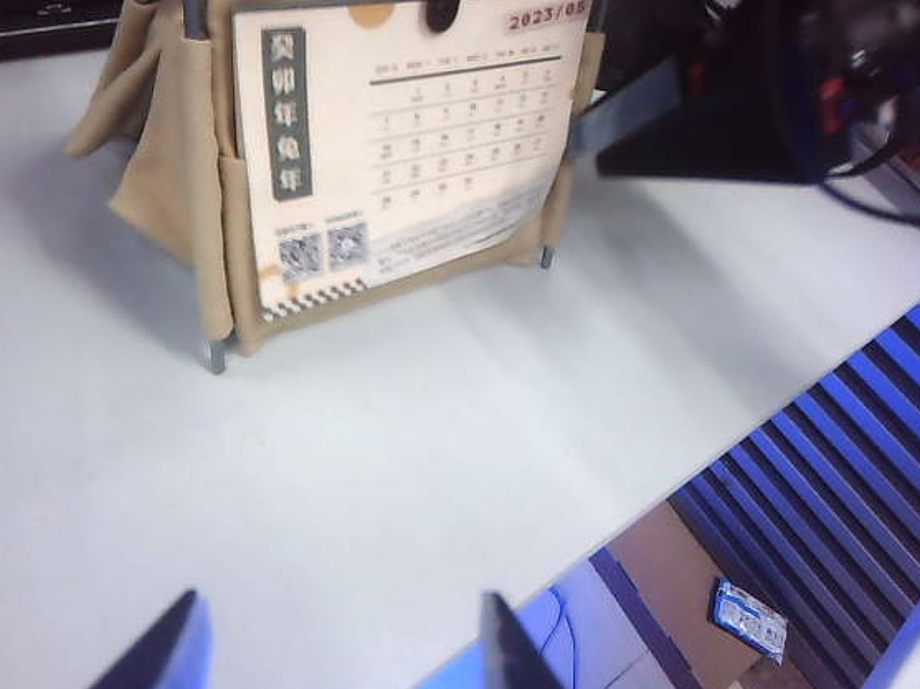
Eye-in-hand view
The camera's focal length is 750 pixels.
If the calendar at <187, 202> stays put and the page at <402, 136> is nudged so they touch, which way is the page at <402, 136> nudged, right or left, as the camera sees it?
Left.
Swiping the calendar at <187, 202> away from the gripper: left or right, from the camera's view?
Left.
